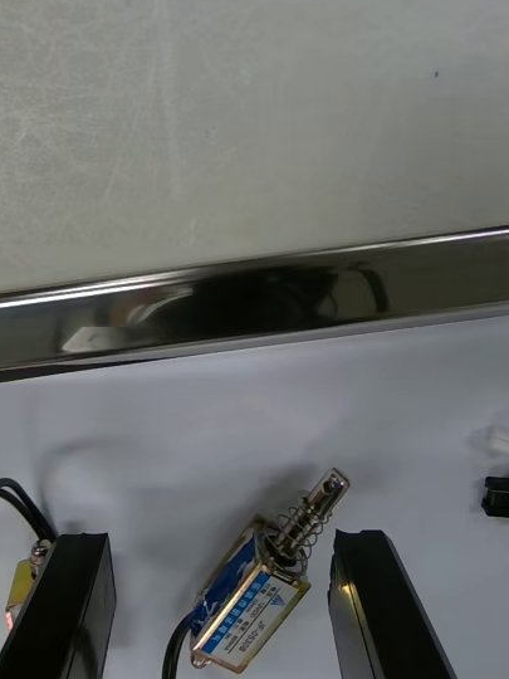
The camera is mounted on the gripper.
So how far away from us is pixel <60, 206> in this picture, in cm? 9.8 cm
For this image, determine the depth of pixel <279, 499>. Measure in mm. 120 mm
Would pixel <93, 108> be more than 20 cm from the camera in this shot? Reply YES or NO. NO
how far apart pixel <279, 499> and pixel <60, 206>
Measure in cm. 8.3 cm
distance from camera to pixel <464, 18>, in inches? 3.6 in
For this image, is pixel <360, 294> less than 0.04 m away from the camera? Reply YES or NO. NO
